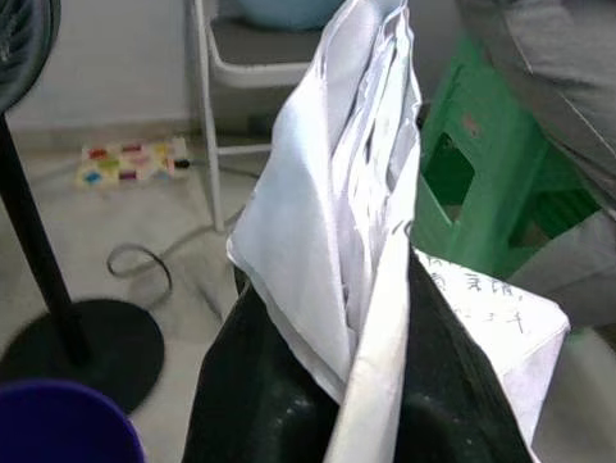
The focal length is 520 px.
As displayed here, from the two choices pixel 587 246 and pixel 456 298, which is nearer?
pixel 456 298

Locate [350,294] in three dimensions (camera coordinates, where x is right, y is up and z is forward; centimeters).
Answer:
(0.5, -0.8, 6.4)

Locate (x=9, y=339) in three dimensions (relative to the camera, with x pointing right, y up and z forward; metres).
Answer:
(-0.555, -0.200, 0.949)

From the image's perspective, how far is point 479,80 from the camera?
837 mm

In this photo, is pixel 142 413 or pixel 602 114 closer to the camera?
pixel 602 114

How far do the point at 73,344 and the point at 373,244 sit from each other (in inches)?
36.09

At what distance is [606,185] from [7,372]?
95.5 centimetres

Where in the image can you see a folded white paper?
(352, 184)

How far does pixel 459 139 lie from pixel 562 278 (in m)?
0.34

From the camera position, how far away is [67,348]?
0.88 m

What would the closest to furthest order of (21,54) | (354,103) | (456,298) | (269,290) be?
(269,290)
(354,103)
(456,298)
(21,54)

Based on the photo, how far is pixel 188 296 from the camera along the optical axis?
105.8cm

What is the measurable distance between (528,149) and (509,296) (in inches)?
28.03

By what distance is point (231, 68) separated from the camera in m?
1.01

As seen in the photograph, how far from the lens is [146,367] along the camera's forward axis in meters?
0.91

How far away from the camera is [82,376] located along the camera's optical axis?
89.1cm

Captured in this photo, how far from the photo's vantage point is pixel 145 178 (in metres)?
1.34

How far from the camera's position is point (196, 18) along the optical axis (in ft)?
3.74
